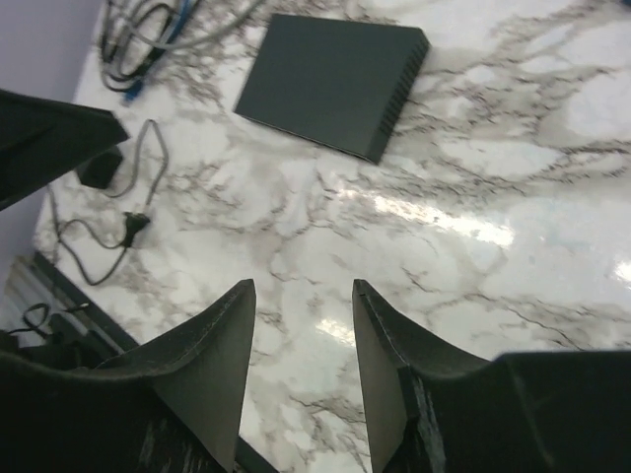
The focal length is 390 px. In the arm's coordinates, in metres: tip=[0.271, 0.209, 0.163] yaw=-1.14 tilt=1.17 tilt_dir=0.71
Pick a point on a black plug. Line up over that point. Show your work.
Black plug: at (136, 222)
Going straight down, the gripper lands at: (424, 303)
Offset right in the picture ≈ -0.328 m
Offset up in the picture ≈ 0.103 m
Picture right, in the arm's axes = (cos(yaw), sin(yaw)) = (cos(-1.14), sin(-1.14)) = (0.418, -0.909)
Picture up, in the arm's axes = (-sin(yaw), cos(yaw)) = (0.909, 0.418)
Move = offset right * picture right + offset up * picture up = -0.328 * (0.418, -0.909) + 0.103 * (0.909, 0.418) = (-0.043, 0.341) m
Target = tip + move = (0.271, 0.209) + (-0.043, 0.341) = (0.228, 0.550) m
Length of the move = sqrt((-0.043)^2 + 0.341^2) = 0.344 m
Lined up already (within 0.02 m)? 0.344 >= 0.02, so no
